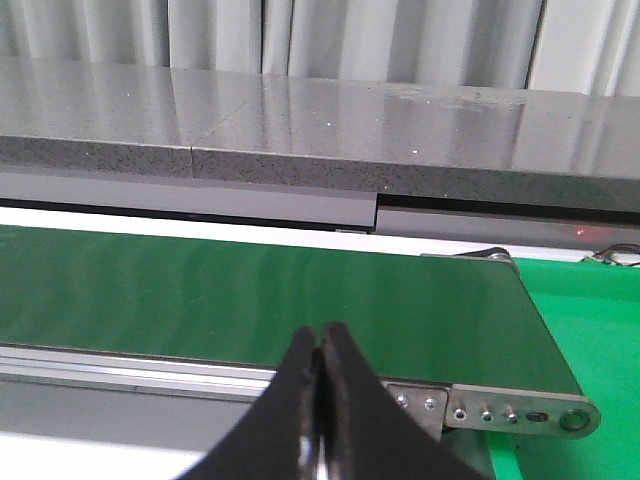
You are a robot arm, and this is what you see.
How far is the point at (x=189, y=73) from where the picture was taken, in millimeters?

Approximately 1029 mm.

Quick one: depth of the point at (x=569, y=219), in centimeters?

Approximately 59.0 cm.

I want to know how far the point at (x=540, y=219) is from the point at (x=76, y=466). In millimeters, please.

527 mm

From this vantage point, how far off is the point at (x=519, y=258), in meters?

The point at (x=519, y=258) sits about 0.498 m away.

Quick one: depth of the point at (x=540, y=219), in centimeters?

59.1 cm from the camera.

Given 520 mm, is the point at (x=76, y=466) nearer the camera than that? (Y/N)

Y

